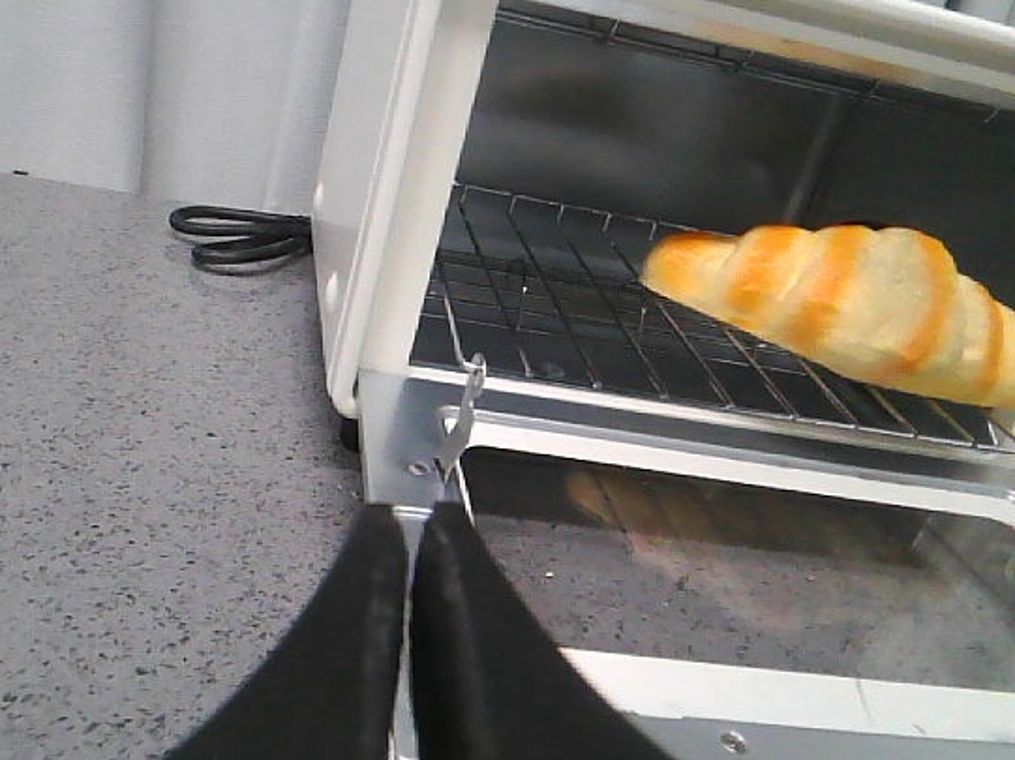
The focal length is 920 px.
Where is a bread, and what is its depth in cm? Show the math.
Position in the image: (871, 303)
Edge pixels: (823, 364), (853, 226)
Span in pixels = sqrt((853 - 823)**2 + (364 - 226)**2) = 141 px
Actual span ~ 5.5 cm
Distance from the camera = focal length * actual span / span in pixels = 920 * 5.5 / 141 = 35.9 cm
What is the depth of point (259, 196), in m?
0.60
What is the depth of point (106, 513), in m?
0.30
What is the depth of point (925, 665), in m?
0.31
